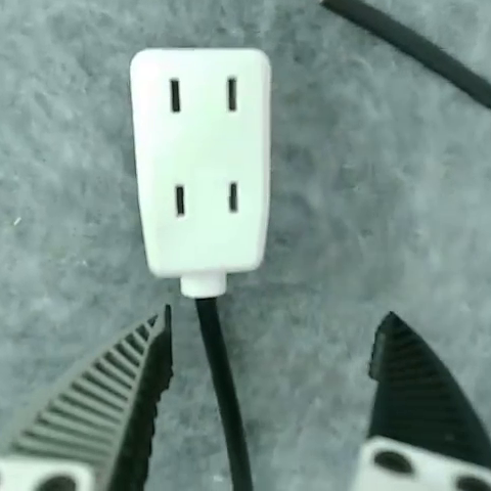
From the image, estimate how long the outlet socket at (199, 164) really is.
Along its longest axis, the outlet socket at (199, 164) measures 5.8 cm.
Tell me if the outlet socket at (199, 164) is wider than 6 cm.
No.
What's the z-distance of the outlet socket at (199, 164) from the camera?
Looking through the camera, the outlet socket at (199, 164) is about 10.3 cm away.
